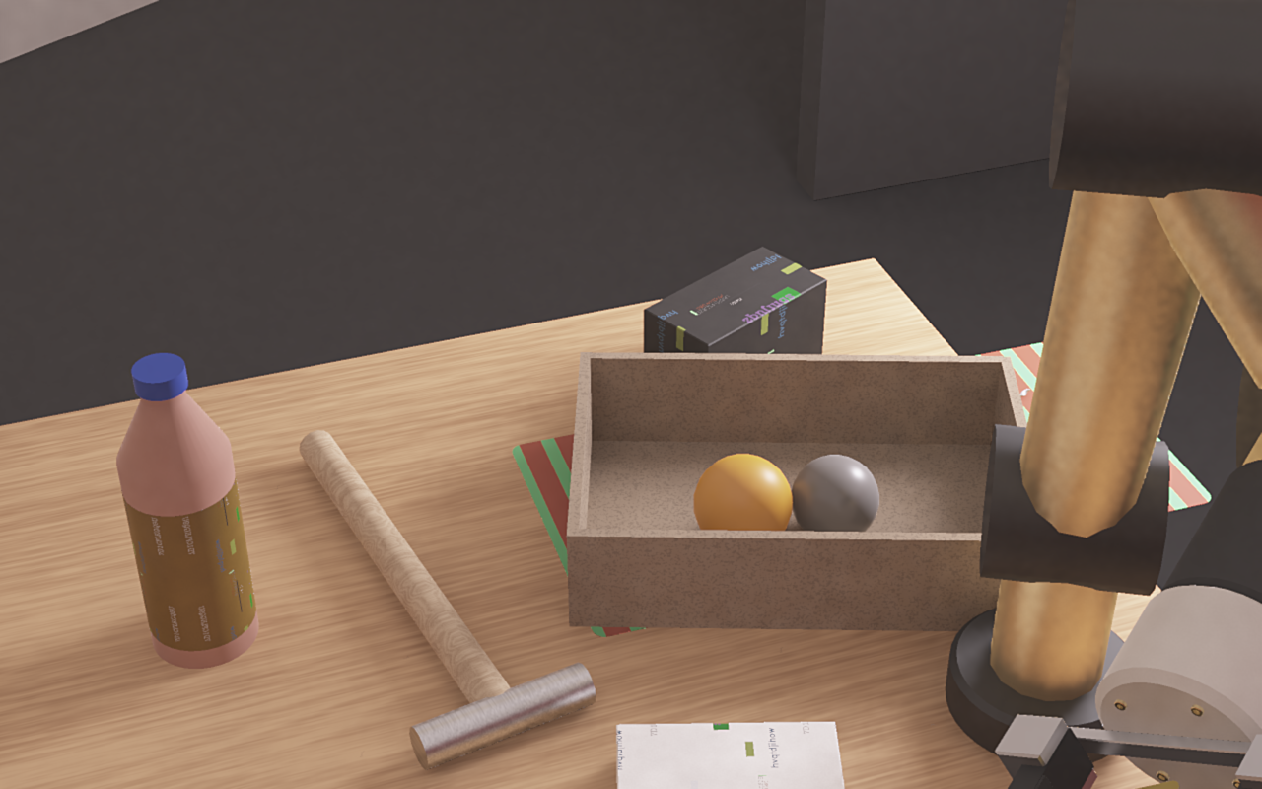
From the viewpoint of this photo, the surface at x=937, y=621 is 1.2 metres away.
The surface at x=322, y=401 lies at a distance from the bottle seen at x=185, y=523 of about 0.3 metres.
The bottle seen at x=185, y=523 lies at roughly 1.1 metres from the camera.
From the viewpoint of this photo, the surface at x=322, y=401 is 1.4 metres away.
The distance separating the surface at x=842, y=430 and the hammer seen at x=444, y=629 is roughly 0.3 metres.
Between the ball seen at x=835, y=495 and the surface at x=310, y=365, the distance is 1.8 metres.
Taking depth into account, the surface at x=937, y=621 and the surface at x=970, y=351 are 1.8 metres apart.
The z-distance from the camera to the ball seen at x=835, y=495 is 1.2 metres.
